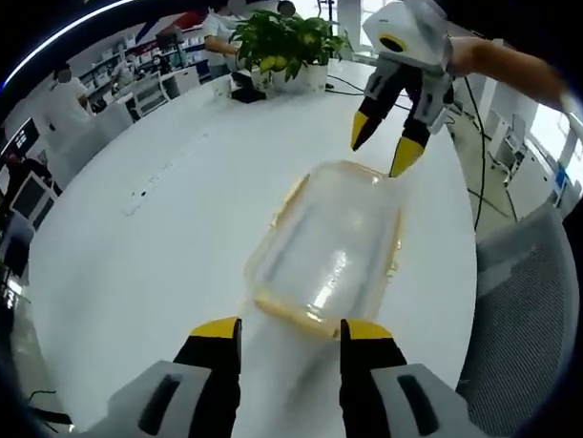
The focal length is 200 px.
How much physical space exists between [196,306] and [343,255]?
0.182 meters

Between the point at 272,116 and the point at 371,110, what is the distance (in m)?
0.340

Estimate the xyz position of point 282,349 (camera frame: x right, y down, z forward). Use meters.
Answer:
(-0.008, 0.128, 0.168)

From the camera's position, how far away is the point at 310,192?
29.6 cm

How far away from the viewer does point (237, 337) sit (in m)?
0.089

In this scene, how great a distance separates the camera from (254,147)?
37.9 centimetres

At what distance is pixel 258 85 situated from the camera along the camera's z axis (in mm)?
614

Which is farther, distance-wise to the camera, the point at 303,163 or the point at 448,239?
the point at 303,163

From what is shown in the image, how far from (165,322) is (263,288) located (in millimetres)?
129

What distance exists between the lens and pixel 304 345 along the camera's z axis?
0.560 feet

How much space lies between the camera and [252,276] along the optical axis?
0.219m

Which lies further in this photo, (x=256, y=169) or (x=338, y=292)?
(x=256, y=169)

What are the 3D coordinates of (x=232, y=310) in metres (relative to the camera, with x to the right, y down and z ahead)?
(-0.063, 0.097, 0.194)

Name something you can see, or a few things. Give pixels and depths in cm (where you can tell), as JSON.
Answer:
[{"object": "white round table", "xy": [152, 248], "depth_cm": 24.2}, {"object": "potted plant", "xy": [285, 42]}, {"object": "clear plastic food container", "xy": [325, 250]}]

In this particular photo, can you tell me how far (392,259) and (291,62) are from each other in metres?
0.597

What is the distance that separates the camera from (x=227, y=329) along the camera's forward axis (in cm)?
9.1

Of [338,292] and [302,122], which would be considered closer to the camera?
[338,292]

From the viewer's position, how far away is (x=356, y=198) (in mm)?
289
